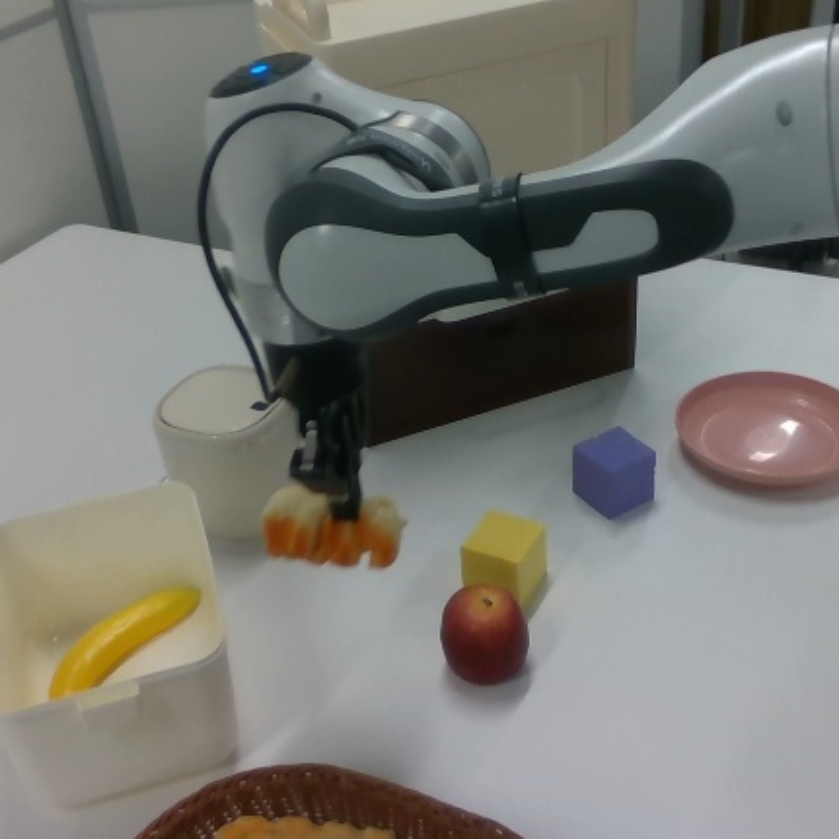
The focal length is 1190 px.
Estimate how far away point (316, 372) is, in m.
0.813
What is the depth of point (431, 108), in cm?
72.8
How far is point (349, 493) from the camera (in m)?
0.907
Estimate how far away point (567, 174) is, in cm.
61.1
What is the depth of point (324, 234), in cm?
63.4
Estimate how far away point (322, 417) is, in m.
0.836
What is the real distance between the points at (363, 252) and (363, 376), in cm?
22.0
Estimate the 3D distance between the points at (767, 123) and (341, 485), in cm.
41.8
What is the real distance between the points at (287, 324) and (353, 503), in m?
0.188
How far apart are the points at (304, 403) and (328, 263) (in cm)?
20.9
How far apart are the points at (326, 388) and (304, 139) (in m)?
0.182
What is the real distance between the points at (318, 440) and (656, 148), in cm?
34.6
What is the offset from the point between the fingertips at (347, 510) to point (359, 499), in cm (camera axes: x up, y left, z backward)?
1.0, -0.9, 0.6
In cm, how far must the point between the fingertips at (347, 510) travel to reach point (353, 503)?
2.1
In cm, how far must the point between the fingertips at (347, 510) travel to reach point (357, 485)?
2.6
